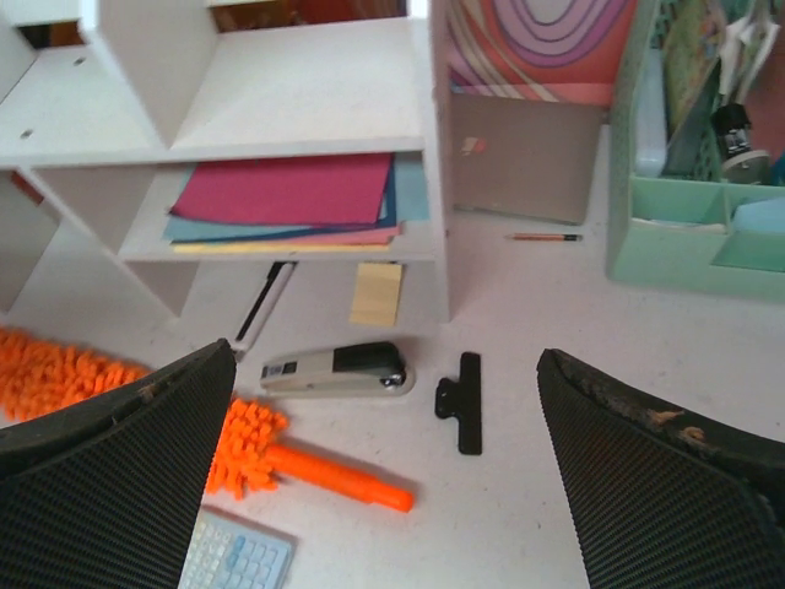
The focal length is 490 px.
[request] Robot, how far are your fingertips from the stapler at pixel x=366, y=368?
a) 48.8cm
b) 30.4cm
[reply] b
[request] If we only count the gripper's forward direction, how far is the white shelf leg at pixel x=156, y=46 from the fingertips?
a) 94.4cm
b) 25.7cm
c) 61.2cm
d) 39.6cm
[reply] b
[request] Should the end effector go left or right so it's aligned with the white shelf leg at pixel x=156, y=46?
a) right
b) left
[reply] b
